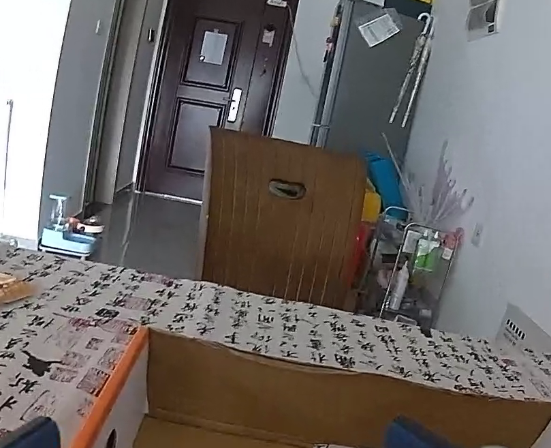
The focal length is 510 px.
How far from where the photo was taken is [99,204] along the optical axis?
3.91 metres

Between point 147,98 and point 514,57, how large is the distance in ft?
11.56

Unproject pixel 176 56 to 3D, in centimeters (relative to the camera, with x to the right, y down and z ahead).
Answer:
(-88.9, -159.6, 456.2)

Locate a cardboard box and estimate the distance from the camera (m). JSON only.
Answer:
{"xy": [330, 395], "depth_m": 0.335}

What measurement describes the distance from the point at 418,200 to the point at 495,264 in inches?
35.84

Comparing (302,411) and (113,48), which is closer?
(302,411)

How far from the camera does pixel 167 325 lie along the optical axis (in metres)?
0.49

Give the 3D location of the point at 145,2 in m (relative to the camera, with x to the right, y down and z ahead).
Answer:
(-1.005, -1.841, 3.801)

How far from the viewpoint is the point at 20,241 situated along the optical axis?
2.59m

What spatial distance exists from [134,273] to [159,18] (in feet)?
14.26

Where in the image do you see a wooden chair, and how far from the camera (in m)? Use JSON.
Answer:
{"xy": [282, 217], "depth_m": 1.169}

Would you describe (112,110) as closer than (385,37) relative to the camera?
No

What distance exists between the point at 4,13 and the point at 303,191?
7.106 ft

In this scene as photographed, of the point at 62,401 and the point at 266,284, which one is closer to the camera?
the point at 62,401

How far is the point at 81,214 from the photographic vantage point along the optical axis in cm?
338.2

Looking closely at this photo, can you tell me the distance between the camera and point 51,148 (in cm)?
260.7

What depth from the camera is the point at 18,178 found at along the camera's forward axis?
8.273 feet

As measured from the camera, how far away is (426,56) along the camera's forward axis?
115.58 inches

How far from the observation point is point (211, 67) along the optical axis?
4.61 m
